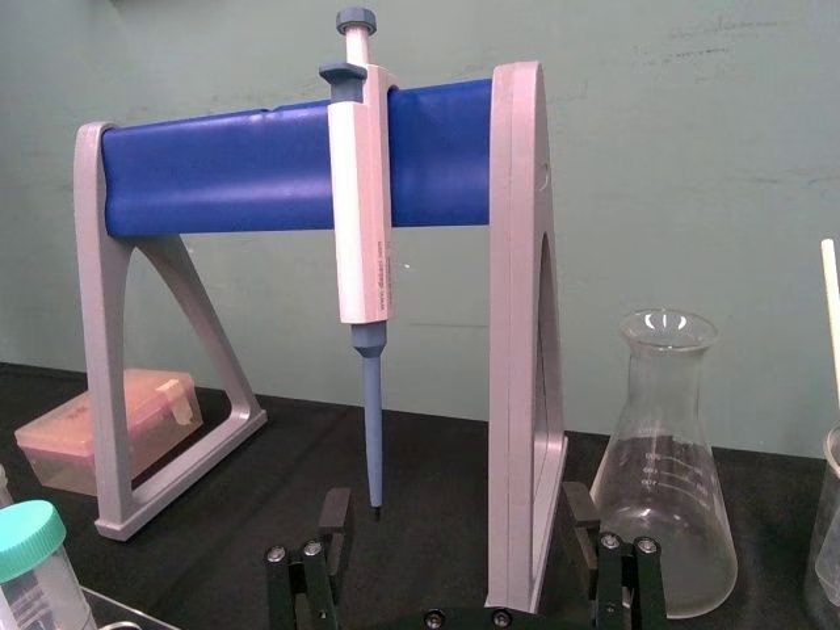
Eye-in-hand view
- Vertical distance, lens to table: 25.8 cm
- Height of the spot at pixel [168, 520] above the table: 0.0 cm
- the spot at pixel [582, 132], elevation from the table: 21.1 cm
